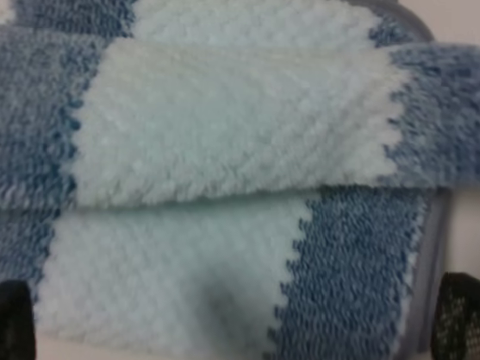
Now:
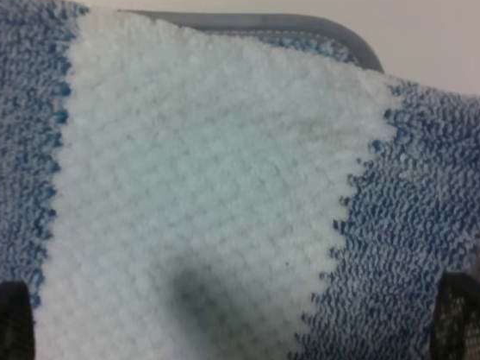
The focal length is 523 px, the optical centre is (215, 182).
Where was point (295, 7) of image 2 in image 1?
out of view
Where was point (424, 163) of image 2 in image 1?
moved
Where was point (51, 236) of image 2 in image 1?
[90, 82]
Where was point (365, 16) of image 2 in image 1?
out of view
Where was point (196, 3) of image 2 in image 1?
out of view
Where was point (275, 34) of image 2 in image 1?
out of view
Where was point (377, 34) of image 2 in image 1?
out of view
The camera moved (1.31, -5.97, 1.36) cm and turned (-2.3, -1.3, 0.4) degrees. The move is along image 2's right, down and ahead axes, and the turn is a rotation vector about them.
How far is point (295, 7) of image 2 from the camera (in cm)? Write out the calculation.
Same point in image 1: out of view, so can't triangulate
Depth ≈ 17.7 cm
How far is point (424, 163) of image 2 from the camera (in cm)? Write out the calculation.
Same point in image 1: it moved, so can't triangulate
Depth ≈ 15.7 cm
